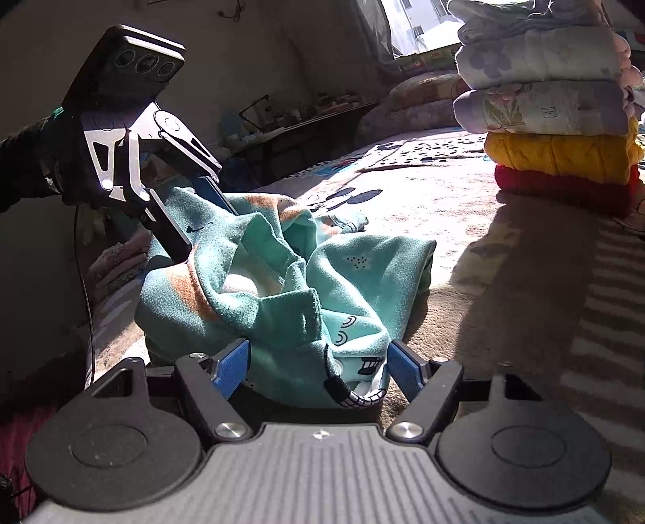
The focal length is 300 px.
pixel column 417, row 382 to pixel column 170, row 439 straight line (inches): 3.2
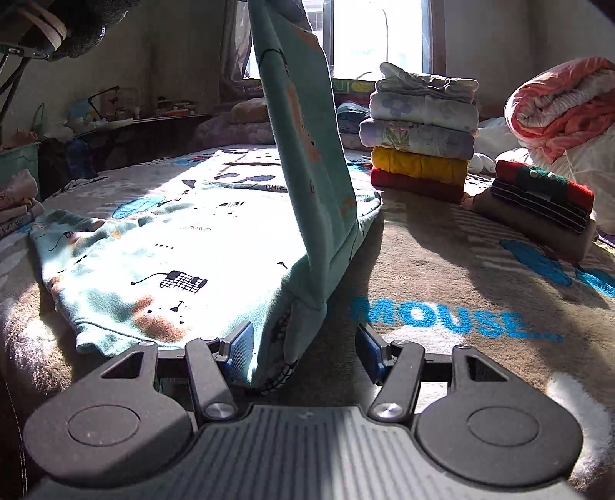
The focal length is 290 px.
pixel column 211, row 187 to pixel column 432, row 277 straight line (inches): 15.3
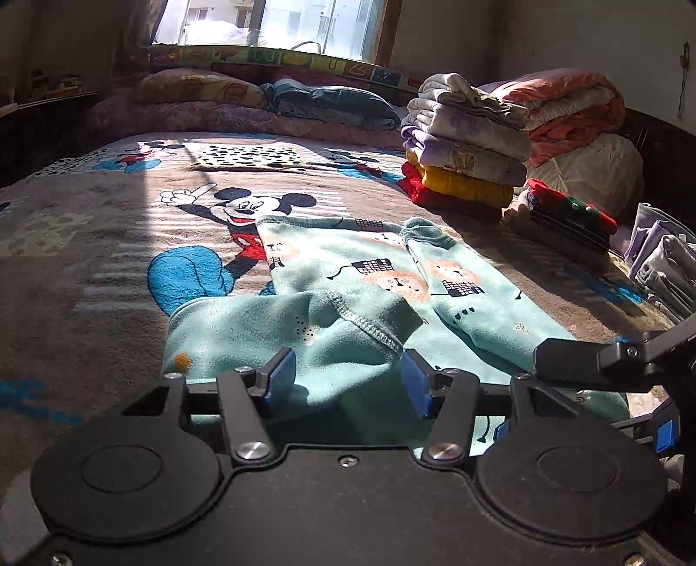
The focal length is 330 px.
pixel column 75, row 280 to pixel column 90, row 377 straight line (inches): 5.1
